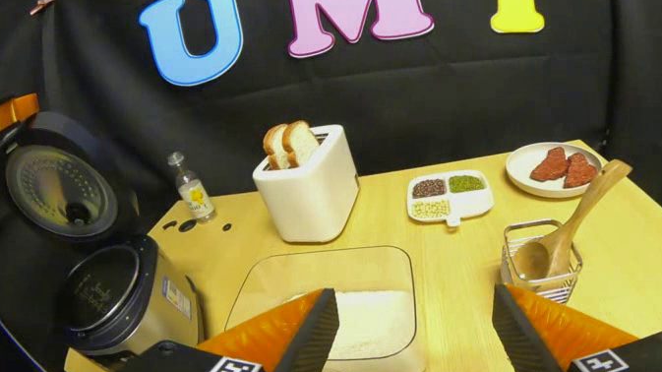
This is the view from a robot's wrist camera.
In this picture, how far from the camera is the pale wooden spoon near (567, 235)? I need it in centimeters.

25.9 cm

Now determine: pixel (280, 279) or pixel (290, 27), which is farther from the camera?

pixel (290, 27)

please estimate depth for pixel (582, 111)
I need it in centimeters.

71.9 cm

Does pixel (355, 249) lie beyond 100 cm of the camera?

no

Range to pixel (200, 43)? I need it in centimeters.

68.6 cm

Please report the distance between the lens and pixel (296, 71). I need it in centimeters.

72.3 cm

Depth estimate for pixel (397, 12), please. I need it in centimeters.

63.2 cm

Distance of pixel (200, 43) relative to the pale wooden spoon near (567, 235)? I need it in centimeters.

86.6 cm

